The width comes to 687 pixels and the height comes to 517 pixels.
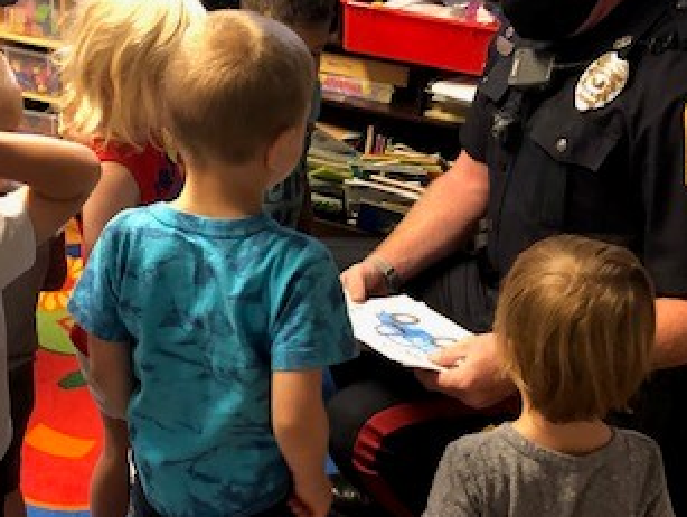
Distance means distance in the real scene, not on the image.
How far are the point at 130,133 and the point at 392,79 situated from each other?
1739 millimetres

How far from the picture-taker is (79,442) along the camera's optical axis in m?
2.48

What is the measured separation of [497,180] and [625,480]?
85 cm

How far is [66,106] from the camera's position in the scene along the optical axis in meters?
1.68

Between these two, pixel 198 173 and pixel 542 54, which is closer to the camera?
pixel 198 173

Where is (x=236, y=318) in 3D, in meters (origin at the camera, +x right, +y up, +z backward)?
(-0.13, -0.07, -1.31)

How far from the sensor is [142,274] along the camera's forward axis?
1.33m

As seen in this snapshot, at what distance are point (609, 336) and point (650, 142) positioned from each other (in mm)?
613

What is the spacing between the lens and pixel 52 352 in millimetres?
2797

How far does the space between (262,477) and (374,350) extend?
1.61 ft

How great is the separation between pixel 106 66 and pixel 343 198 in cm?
174

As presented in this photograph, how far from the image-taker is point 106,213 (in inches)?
65.7

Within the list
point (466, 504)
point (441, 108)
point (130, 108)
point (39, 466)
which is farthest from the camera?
point (441, 108)

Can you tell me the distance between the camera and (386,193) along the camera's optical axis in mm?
3250

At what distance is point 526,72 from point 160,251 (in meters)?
0.89

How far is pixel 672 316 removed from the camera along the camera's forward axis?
68.0 inches

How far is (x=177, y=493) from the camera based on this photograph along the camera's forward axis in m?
1.45

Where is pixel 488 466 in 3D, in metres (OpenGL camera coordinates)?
(0.17, -0.24, -1.28)

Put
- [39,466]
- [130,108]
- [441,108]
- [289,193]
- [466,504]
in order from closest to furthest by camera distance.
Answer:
[466,504] → [130,108] → [289,193] → [39,466] → [441,108]

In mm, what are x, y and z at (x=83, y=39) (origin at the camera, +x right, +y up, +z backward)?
(-395, 334, -1640)

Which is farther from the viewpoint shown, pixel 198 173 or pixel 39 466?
pixel 39 466

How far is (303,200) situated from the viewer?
6.94 feet

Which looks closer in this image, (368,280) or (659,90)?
(659,90)
